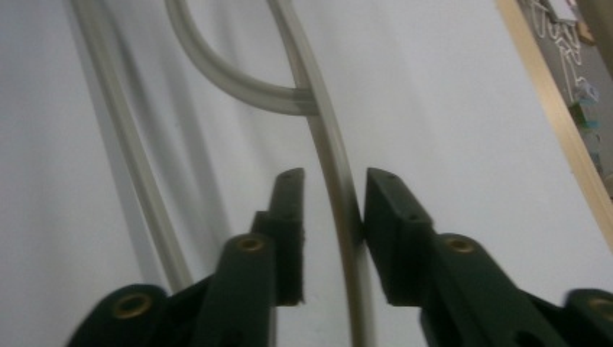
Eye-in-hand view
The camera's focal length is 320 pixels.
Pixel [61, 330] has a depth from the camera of 14.1cm.
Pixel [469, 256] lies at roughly 6.5cm from the camera.
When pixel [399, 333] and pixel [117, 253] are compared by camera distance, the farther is pixel [399, 333].
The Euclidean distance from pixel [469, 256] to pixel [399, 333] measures 16.7cm.
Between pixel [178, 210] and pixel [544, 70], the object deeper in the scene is pixel [544, 70].
